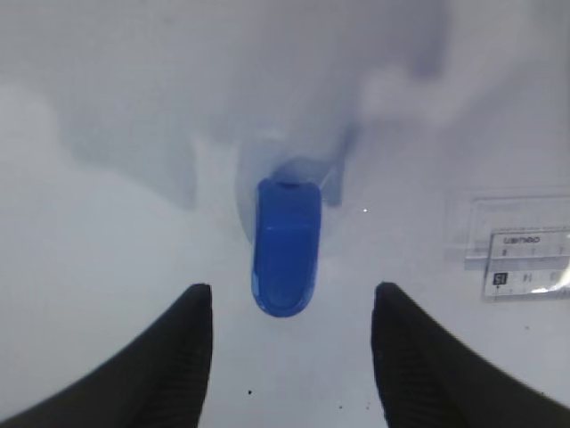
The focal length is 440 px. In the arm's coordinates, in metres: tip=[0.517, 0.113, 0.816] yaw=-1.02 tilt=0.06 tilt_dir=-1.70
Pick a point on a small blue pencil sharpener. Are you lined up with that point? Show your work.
Small blue pencil sharpener: pixel (288, 227)
Spot straight below the gripper: (292, 298)
Offset right in the picture ~ -0.001 m
Offset up in the picture ~ 0.019 m
Picture right, in the arm's axes = (cos(yaw), sin(yaw)) = (cos(-1.02), sin(-1.02)) = (0.523, -0.852)
Picture up, in the arm's axes = (-sin(yaw), cos(yaw)) = (0.852, 0.523)
Move = offset right * picture right + offset up * picture up = -0.001 * (0.523, -0.852) + 0.019 * (0.852, 0.523) = (0.016, 0.011) m
New position = tip + move = (0.517, 0.113) + (0.016, 0.011) = (0.533, 0.124) m
Distance to move = sqrt(0.016**2 + 0.011**2) = 0.019 m
Lined up (within 0.02 m)? 0.019 < 0.02, so yes
